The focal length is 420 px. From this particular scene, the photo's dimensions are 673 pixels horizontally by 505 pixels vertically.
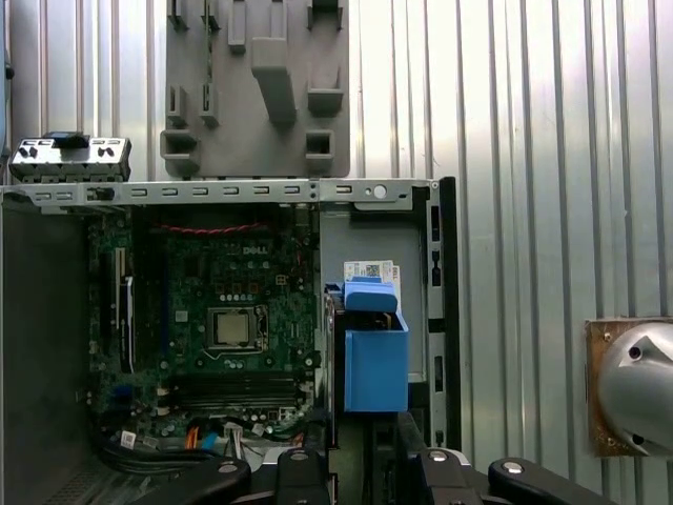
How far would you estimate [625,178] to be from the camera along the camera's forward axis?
1.609 ft

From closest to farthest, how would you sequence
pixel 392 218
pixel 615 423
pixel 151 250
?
1. pixel 392 218
2. pixel 151 250
3. pixel 615 423

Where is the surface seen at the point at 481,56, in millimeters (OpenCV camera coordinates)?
(170, -238, 488)

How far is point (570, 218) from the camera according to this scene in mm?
486

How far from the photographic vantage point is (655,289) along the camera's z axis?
0.489 metres

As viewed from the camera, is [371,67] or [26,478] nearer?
[26,478]

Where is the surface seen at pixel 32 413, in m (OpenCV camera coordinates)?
(-0.261, 0.134, 0.353)

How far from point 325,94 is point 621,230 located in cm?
38.1

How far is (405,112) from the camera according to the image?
482 millimetres

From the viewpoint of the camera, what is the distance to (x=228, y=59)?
1.527 ft

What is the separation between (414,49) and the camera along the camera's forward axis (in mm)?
485

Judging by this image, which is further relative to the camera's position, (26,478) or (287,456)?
(26,478)

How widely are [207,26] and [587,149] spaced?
0.458 meters

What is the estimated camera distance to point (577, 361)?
18.99 inches

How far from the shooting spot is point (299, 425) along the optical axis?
0.452 m

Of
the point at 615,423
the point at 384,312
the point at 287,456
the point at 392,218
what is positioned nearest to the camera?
the point at 287,456

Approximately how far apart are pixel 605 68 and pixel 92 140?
56.2 centimetres

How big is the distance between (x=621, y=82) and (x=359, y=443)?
56.1 cm

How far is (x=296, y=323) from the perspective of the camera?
45.3 centimetres

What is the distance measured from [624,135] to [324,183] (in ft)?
1.347

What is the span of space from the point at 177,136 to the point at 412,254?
278mm

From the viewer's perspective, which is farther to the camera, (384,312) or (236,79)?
(236,79)

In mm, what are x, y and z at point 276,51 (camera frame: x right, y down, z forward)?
(-49, -166, 331)
